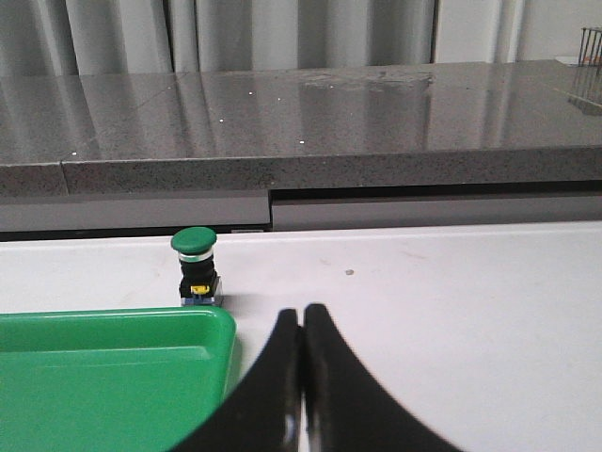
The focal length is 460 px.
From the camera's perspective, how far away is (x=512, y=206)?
55.6 centimetres

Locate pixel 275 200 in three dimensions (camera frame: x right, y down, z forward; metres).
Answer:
(-0.028, -0.018, 0.557)

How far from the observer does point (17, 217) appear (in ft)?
1.847

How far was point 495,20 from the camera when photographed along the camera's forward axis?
1012mm

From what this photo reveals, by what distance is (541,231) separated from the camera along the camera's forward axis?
0.545m

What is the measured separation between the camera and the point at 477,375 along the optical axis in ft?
1.151

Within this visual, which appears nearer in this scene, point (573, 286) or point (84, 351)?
point (84, 351)

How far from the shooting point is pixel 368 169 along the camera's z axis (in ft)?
1.689

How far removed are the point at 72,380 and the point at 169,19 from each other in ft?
2.915

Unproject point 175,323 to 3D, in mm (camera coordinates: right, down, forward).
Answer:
(-101, 89, 384)

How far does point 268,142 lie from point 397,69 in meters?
0.569

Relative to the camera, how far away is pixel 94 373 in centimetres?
36.4

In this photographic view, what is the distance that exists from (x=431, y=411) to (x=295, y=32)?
2.976ft

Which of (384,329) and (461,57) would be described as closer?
(384,329)

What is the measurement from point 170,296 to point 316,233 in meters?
0.189

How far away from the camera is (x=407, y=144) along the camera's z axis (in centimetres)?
53.3

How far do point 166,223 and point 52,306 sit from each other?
0.526 feet

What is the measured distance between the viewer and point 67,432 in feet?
1.032

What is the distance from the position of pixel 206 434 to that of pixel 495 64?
1.106m

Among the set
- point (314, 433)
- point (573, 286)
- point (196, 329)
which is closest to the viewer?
point (314, 433)

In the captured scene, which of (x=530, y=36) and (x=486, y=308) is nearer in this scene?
(x=486, y=308)

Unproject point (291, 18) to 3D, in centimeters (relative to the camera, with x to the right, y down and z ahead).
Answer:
(-1.5, -43.6, 103.3)

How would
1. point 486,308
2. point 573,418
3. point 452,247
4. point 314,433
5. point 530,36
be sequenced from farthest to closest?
point 530,36, point 452,247, point 486,308, point 573,418, point 314,433
